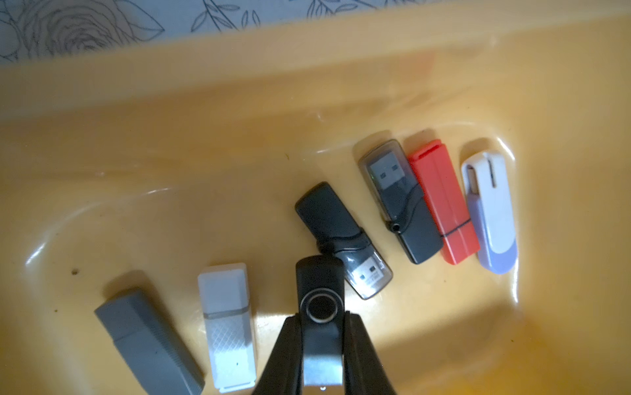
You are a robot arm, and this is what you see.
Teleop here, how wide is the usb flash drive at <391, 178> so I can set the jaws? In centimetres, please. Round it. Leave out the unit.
2
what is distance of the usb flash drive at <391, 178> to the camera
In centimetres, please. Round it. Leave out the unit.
10
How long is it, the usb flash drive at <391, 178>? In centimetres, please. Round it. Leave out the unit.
5
